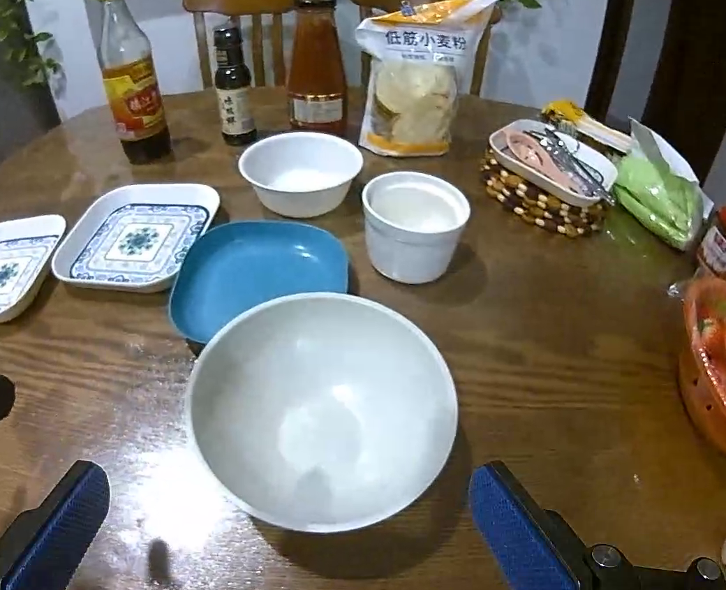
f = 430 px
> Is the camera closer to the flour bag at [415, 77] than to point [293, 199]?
no
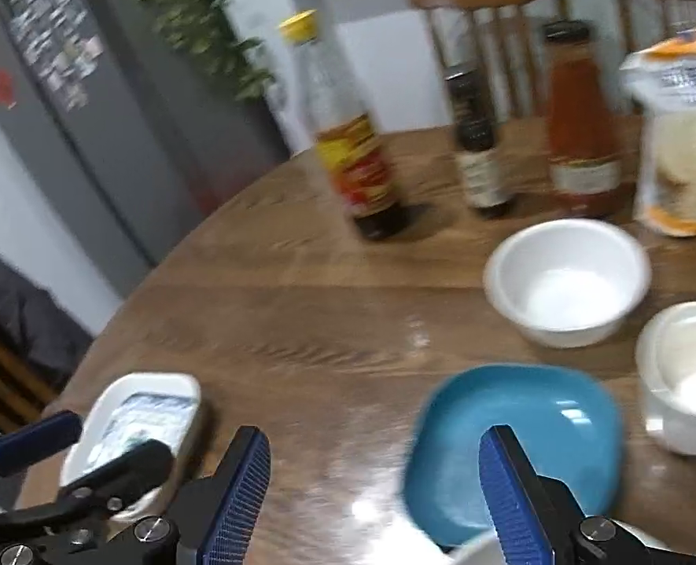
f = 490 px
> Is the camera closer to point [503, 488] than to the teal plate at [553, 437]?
yes
